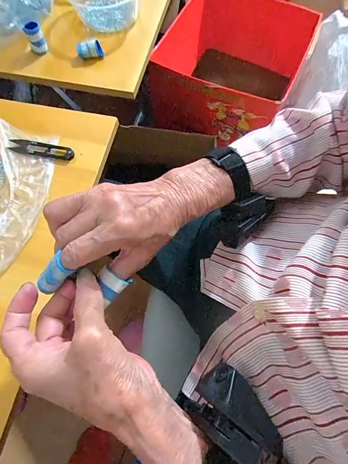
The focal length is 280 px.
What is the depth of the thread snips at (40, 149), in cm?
41.2
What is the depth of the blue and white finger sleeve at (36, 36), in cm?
47.1
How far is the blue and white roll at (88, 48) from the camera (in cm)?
47.4
